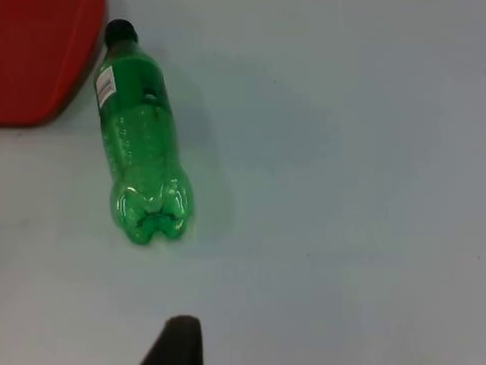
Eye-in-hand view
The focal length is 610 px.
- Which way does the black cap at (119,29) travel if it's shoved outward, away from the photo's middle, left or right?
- Left
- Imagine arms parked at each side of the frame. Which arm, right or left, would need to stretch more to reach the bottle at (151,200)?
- Right
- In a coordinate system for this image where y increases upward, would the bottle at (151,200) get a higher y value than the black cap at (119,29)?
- No
